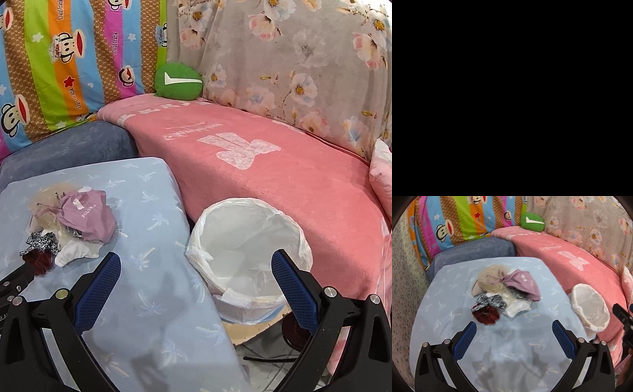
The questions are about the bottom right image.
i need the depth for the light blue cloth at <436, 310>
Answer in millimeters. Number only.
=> 254
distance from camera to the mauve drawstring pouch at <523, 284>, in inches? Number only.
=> 9.3
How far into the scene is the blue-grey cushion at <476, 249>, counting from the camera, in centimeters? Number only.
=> 64.6
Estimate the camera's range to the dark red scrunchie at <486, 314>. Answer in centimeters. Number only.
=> 24.5
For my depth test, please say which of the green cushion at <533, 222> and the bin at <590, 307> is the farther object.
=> green cushion
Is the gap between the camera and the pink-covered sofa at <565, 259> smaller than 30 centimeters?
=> No
